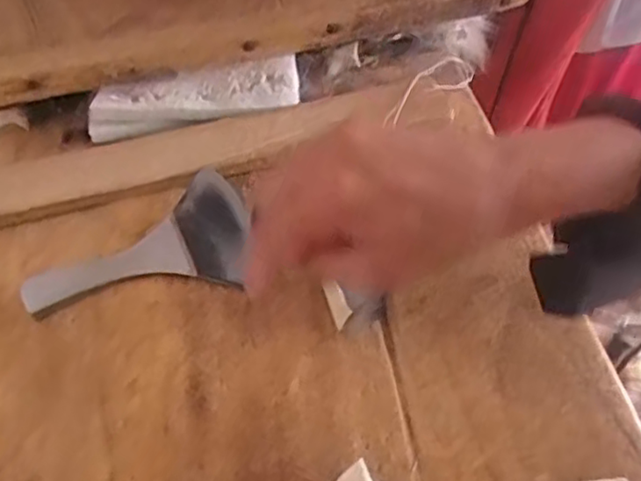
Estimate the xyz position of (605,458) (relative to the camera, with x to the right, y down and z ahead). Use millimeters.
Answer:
(137, 105, 317)

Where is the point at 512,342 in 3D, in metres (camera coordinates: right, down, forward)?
(0.105, 0.056, 0.360)

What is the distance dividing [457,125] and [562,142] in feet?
0.649

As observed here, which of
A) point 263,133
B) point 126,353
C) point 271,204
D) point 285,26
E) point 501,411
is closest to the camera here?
point 271,204

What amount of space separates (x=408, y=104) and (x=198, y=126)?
147 millimetres

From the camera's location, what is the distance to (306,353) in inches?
14.36

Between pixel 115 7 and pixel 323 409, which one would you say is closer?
pixel 323 409

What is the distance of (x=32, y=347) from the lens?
14.81 inches

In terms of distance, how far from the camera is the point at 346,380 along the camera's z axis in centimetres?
35.6

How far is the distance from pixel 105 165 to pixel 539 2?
0.453m

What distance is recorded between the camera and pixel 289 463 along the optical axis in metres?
0.329

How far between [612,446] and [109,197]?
1.096 feet

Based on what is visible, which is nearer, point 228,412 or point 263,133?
point 228,412

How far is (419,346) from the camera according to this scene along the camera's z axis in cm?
36.5

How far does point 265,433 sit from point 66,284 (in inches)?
6.09

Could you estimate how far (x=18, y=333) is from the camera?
0.382 metres

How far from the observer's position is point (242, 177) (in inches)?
17.65

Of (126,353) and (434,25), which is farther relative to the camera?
(434,25)

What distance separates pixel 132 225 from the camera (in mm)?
429

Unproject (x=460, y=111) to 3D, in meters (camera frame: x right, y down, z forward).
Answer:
(0.099, -0.091, 0.465)

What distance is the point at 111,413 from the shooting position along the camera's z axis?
13.75 inches

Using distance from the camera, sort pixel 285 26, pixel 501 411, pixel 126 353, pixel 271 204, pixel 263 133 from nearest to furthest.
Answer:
pixel 271 204
pixel 501 411
pixel 126 353
pixel 263 133
pixel 285 26

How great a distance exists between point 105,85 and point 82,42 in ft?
0.149
